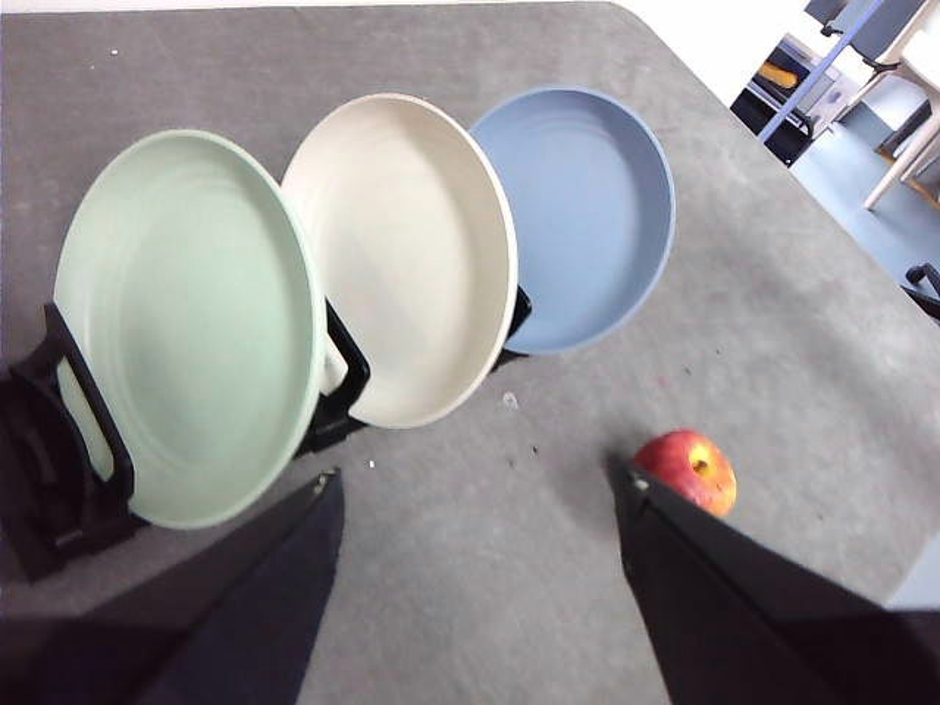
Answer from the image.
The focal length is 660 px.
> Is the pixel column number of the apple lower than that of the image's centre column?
no
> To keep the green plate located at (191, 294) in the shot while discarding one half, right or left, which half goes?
right
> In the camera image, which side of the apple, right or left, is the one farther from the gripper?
right
